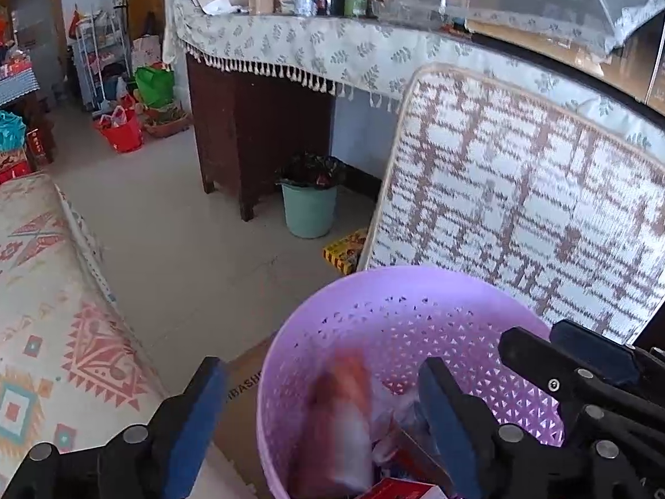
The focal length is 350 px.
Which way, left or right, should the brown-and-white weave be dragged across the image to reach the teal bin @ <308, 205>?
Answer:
left
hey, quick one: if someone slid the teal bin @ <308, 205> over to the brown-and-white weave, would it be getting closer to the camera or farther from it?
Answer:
closer
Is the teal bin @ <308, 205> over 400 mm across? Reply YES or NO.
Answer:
NO
